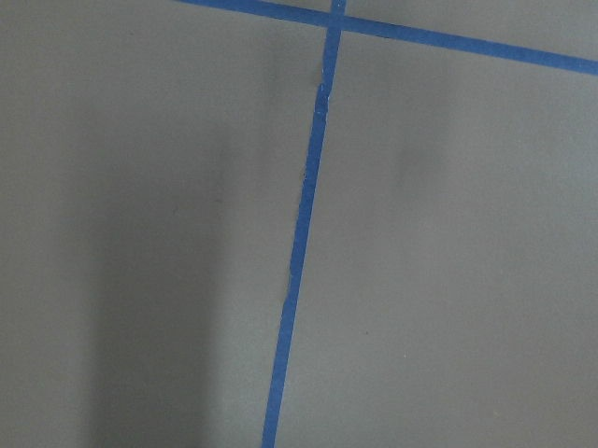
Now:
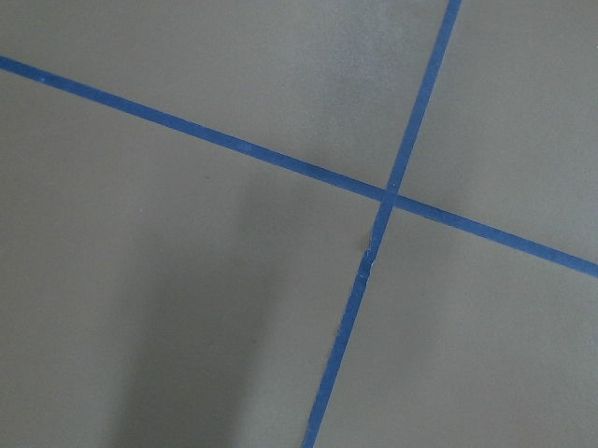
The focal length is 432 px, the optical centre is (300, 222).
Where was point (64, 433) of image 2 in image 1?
[48, 323]
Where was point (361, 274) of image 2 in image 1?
[318, 111]
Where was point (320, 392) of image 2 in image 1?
[297, 238]
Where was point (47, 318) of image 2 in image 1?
[0, 215]
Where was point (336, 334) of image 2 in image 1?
[303, 178]
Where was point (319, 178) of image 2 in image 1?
[254, 12]
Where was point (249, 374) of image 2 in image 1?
[221, 234]
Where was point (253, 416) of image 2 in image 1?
[234, 274]
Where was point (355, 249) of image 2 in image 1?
[308, 85]
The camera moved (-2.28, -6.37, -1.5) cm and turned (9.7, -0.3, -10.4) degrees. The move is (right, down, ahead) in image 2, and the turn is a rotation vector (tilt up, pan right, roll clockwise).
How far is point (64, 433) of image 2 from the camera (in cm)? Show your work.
Match in image 1: (48, 323)
Lens distortion: small
Without the rotation = (48, 323) rotated by (-9.7, 0.3, 10.4) degrees = (18, 353)
Parallax in y = 353 - 433 = -80 px
Pixels from centre = 353 - 222 = 131 px
Depth = (focal length × move down - pixels from centre × move ahead) / parallax = (432 × (-6.37) - 131 × (-1.5)) / (-80) = (-2751.84 - (-196.5)) / (-80) = -2555.34 / (-80) = 31.9 cm
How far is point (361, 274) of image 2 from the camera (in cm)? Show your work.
Match in image 1: (318, 111)
Lens distortion: small
Without the rotation = (318, 111) rotated by (-9.7, 0.3, 10.4) degrees = (332, 191)
Parallax in y = 191 - 274 = -83 px
Pixels from centre = 191 - 222 = -31 px
Depth = (focal length × move down - pixels from centre × move ahead) / parallax = (432 × (-6.37) - (-31) × (-1.5)) / (-83) = (-2751.84 - 46.5) / (-83) = -2798.34 / (-83) = 33.7 cm
